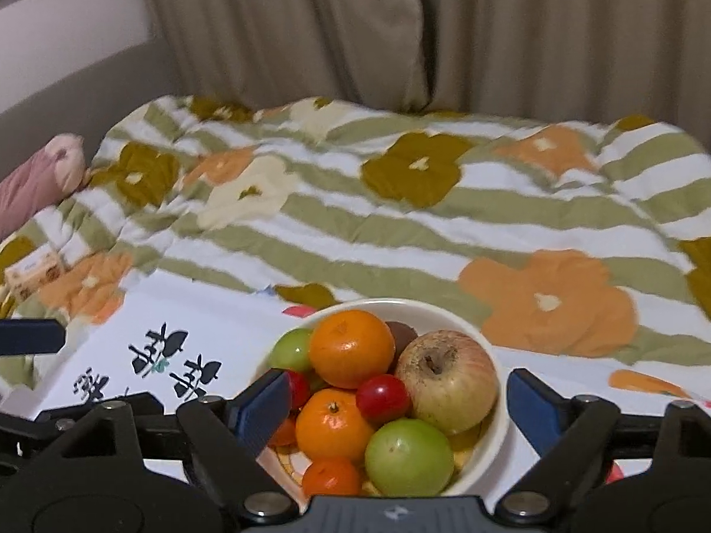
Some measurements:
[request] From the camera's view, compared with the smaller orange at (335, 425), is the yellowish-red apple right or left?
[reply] right
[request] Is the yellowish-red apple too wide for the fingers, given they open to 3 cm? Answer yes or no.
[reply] yes
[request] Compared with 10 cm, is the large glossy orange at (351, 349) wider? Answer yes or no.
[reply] no
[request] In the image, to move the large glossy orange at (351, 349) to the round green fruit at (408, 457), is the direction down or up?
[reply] down
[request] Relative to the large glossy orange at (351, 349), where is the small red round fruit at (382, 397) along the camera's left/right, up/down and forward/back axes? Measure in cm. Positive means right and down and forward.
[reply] [2.1, 2.7, -1.9]
